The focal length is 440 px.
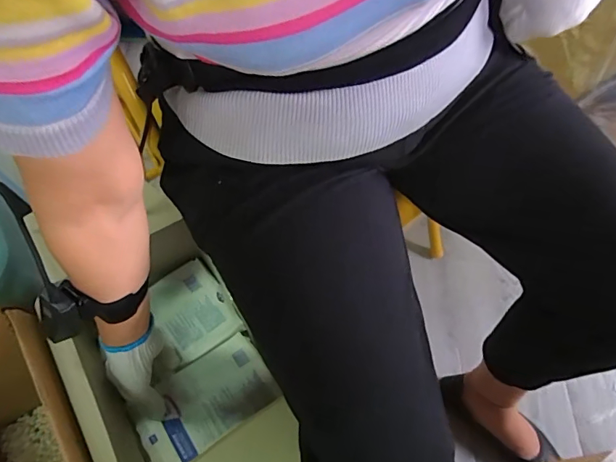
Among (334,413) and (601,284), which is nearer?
(334,413)

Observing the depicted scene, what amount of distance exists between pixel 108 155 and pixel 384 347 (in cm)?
27.6

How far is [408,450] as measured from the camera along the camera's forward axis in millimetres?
364

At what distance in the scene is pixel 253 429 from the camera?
18.05 inches

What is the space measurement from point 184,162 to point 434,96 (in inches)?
9.58

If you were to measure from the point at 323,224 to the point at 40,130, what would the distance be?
0.245 metres

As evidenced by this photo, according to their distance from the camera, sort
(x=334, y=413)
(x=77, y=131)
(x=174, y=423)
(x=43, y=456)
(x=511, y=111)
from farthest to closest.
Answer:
1. (x=43, y=456)
2. (x=174, y=423)
3. (x=511, y=111)
4. (x=334, y=413)
5. (x=77, y=131)

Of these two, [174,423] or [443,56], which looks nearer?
[443,56]

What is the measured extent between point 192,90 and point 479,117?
29.8 centimetres

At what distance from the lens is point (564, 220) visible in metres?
0.528

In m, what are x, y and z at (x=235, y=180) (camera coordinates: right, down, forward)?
(-0.068, -0.046, 0.406)

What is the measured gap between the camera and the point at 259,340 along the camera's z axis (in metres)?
0.414

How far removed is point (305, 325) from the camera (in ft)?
1.307

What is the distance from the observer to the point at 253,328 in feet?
1.371

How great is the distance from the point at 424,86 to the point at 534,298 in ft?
1.039

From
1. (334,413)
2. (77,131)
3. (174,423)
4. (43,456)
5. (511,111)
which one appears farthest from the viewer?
(43,456)

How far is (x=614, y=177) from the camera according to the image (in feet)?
1.611

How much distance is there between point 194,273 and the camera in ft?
2.161

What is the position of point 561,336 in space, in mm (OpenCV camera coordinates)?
(295, 125, 546)

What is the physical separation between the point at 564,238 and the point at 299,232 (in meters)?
0.323

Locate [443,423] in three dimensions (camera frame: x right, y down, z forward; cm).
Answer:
(11.3, 16.4, 37.9)

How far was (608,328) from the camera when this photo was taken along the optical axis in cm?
52.0

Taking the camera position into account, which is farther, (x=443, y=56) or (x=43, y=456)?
(x=43, y=456)
